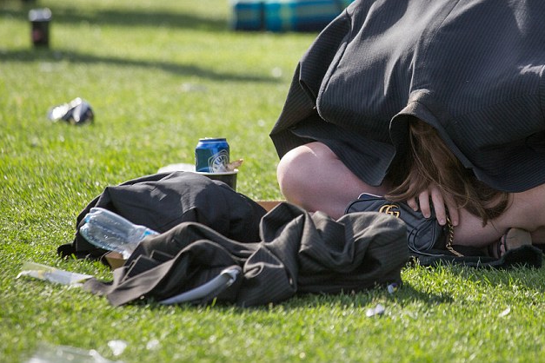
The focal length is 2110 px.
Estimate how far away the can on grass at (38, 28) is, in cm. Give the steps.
Edge pixels: (40, 7), (40, 48)
Actual span ≈ 24.7 cm
Span in pixels = 48 − 7 = 41 px
Depth = focal length × actual span / span in pixels = 2110 × 24.7 / 41 = 1271.1 cm
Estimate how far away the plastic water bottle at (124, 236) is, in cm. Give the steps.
Edge pixels: (90, 209), (154, 237)
Actual span ≈ 18.7 cm
Span in pixels = √((154 − 90)² + (237 − 209)²) = 70 px
Depth = focal length × actual span / span in pixels = 2110 × 18.7 / 70 = 563.7 cm
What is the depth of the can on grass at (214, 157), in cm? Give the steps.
Edge pixels: (212, 137), (212, 173)
Actual span ≈ 11.0 cm
Span in pixels = 173 − 137 = 36 px
Depth = focal length × actual span / span in pixels = 2110 × 11.0 / 36 = 644.7 cm
